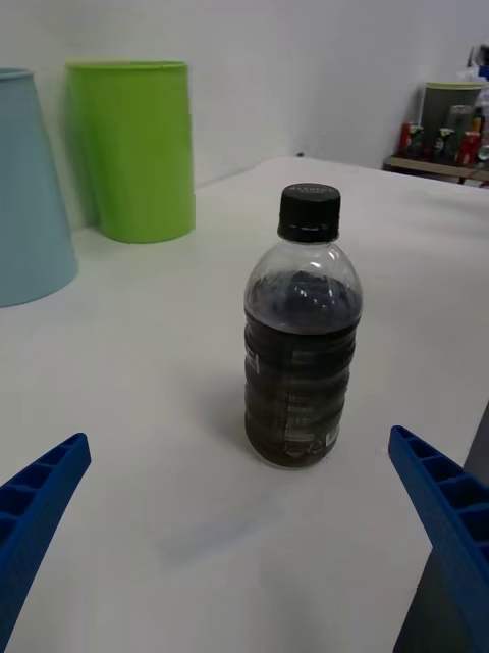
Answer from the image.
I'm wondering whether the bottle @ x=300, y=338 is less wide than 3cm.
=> No
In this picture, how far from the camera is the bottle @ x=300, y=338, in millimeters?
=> About 213mm
